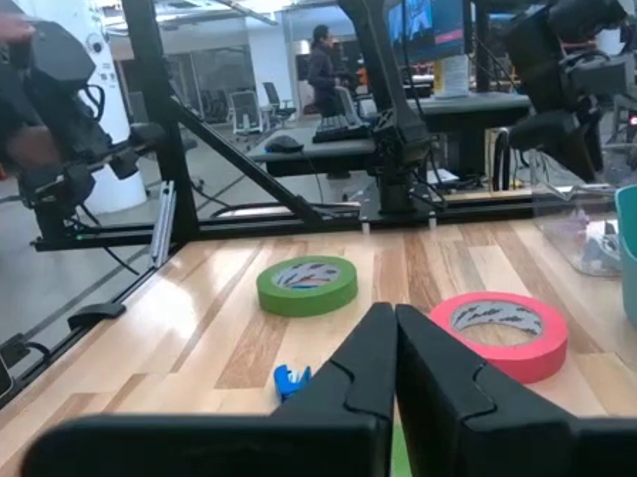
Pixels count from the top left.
(1) Am I right that the surface at <489, 358> is closer to the camera than the surface at <231, 162>, or not?
Solution: yes
(2) Tell me: the surface at <620, 401> or the surface at <552, 243>, which is nearer the camera?
Solution: Going with the surface at <620, 401>.
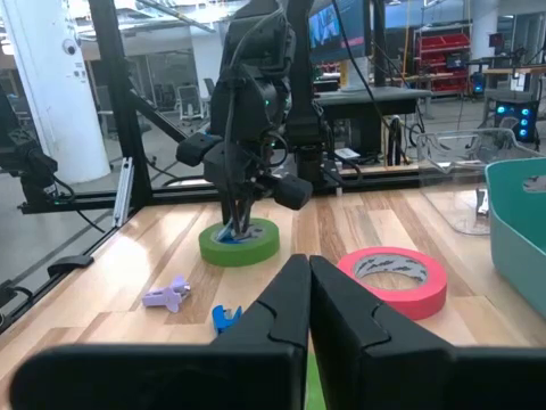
(3) Am I right that the surface at <104, 185> is closer to the camera than the surface at <505, 306>, or not?
Solution: no
(4) Tell me: the surface at <305, 199> or the surface at <362, 297>, which is nearer the camera?
Solution: Going with the surface at <362, 297>.
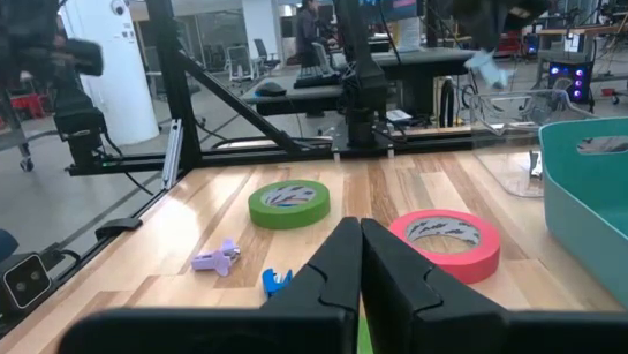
(5) Am I right that the surface at <171, 263> is closer to the camera than the surface at <567, 60>, or not?
Solution: yes
(6) Tell me: the surface at <83, 220> or the surface at <172, 100>, which is nearer the camera?
Solution: Going with the surface at <172, 100>.
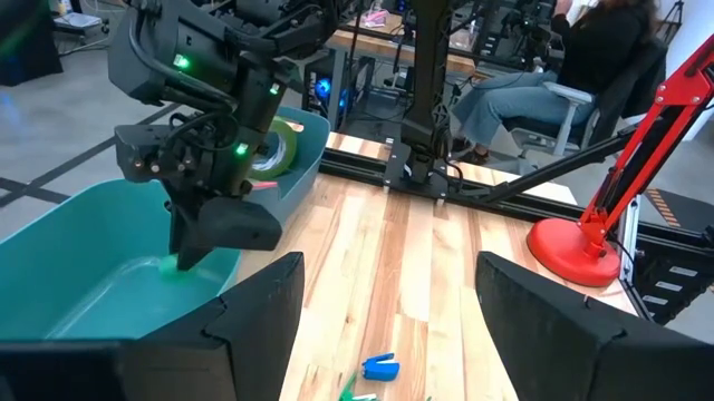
(7) Am I right that the surface at <154, 276> is closer to the camera than the surface at <407, 188>, or not?
Solution: yes
(8) Tell me: the surface at <233, 191> or the surface at <337, 331>, which is nearer the camera?
Solution: Going with the surface at <233, 191>.
